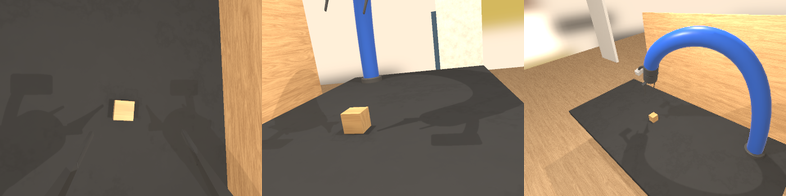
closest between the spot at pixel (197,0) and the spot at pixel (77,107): spot at pixel (77,107)
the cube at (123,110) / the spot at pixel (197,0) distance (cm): 39.2
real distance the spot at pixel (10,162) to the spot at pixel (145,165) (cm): 27.5
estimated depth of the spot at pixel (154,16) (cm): 36.4
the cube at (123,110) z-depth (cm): 30.1
